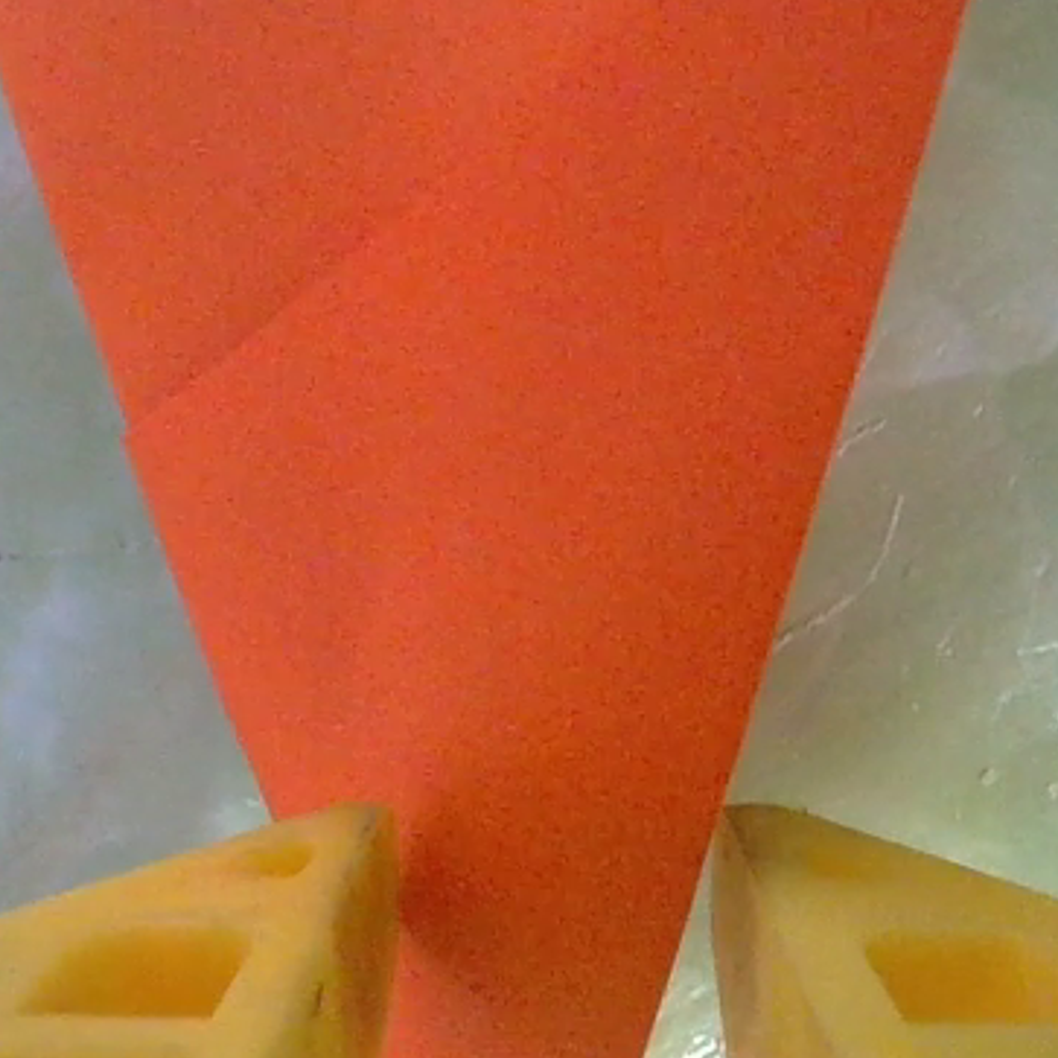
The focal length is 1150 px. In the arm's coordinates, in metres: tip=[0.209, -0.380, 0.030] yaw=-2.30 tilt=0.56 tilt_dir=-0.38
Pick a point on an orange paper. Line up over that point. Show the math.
Orange paper: at (470, 85)
Where the gripper would land: (566, 772)
Gap right in the image ≈ -0.011 m
Gap up in the image ≈ 0.062 m
Image right, in the arm's axes = (cos(yaw), sin(yaw)) = (cos(-2.30), sin(-2.30)) = (-0.666, -0.746)
Image up, in the arm's axes = (-sin(yaw), cos(yaw)) = (0.746, -0.666)
Move = gap right × image right + gap up × image up = -0.011 × (-0.666, -0.746) + 0.062 × (0.746, -0.666) = (0.054, -0.033) m
Goal = tip + move = (0.209, -0.380) + (0.054, -0.033) = (0.263, -0.413) m
Distance to move = √(0.054² + (-0.033)²) = 0.063 m
Already lined up (within 0.02 m)? 0.063 ≥ 0.02, so no
